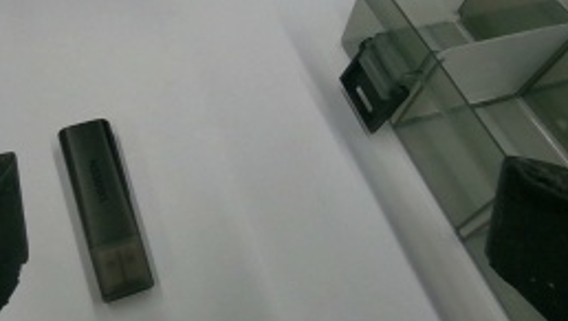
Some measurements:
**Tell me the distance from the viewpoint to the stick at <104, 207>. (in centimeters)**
The stick at <104, 207> sits about 14.7 centimeters away.

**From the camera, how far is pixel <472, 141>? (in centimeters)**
Pixel <472, 141> sits about 15.6 centimeters away.

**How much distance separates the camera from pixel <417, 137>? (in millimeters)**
182 millimeters from the camera.

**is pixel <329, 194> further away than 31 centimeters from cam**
No

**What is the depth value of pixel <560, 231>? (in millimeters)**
It's roughly 78 millimeters from the lens.

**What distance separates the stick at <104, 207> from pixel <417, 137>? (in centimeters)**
Roughly 11.3 centimeters in a straight line.

